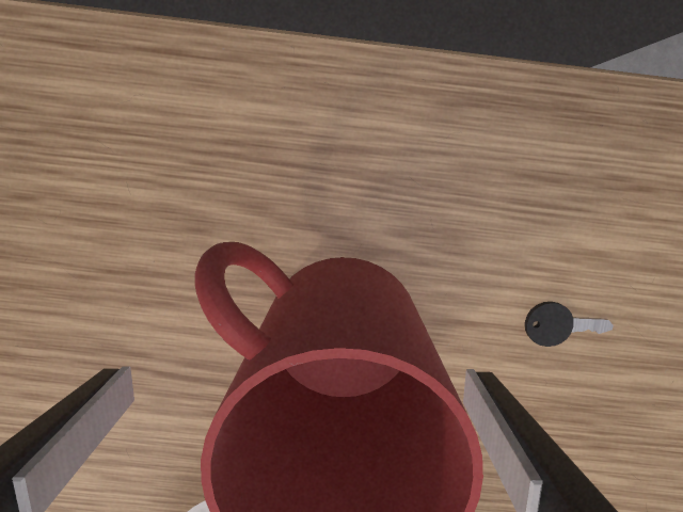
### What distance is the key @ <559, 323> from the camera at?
0.229 meters

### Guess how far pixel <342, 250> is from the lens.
0.224 meters

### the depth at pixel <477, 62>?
0.203 meters

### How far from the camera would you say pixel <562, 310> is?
0.227 meters

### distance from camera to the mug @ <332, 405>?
0.230 meters

